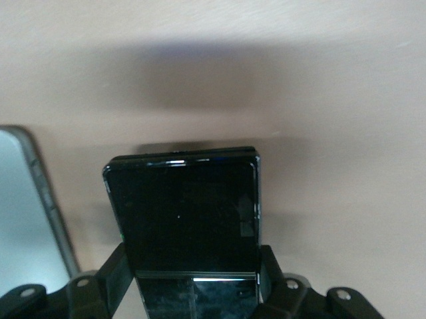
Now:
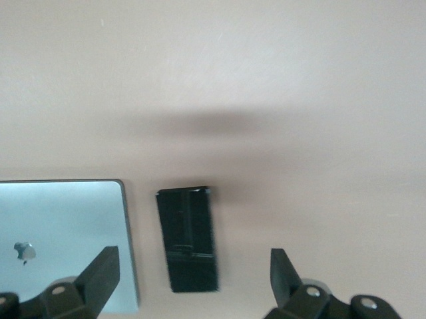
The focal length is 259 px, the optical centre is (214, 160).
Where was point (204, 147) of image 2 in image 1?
[223, 34]
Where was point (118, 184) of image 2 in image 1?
[10, 138]
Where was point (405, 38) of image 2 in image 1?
out of view
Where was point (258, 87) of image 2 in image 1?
out of view
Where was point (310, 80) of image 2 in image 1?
out of view
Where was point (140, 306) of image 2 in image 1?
out of view
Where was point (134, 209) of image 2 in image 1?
[65, 190]
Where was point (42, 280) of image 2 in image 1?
out of view
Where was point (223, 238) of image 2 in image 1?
hidden
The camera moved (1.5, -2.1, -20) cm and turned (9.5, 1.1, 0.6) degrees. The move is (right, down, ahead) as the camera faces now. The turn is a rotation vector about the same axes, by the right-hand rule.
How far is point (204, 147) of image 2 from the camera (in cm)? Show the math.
Same point in image 1: (223, 34)
Lens distortion: small
Corrected for the turn = (223, 34) rotated by (-9.5, -1.1, -0.6) degrees = (217, 84)
Shift in y = 84 - 147 = -63 px
Pixels from centre = 84 - 160 = -76 px
Depth = (focal length · move down - pixels from centre · move ahead) / shift = (259 · (-2.1) - (-76) · (-20)) / (-63) = (-543.9 - 1520) / (-63) = -2063.9 / (-63) = 32.8 cm
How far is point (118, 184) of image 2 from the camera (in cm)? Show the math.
Same point in image 1: (10, 138)
Lens distortion: small
Corrected for the turn = (10, 138) rotated by (-9.5, -1.1, -0.6) degrees = (2, 183)
Shift in x = 2 - 118 = -116 px
Pixels from centre = 2 - 214 = -212 px
Depth = (focal length · move right - pixels from centre · move ahead) / shift = (259 · 1.5 - (-212) · (-20)) / (-116) = (388.5 - 4240) / (-116) = -3851.5 / (-116) = 33.2 cm
